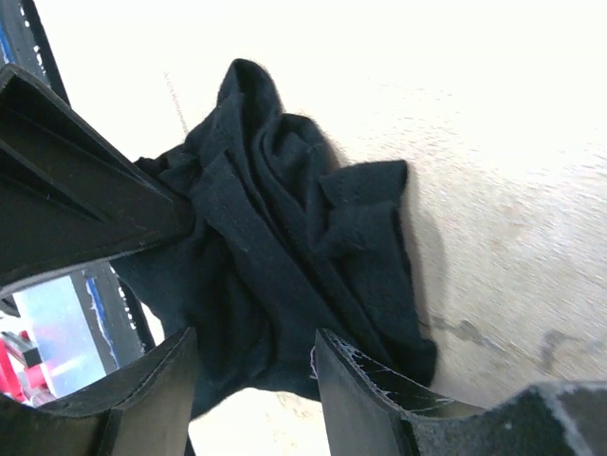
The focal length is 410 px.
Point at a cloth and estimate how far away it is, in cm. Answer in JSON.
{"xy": [287, 266], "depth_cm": 13.8}
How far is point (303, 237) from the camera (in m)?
0.134
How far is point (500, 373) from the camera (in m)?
0.110
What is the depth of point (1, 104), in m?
0.121
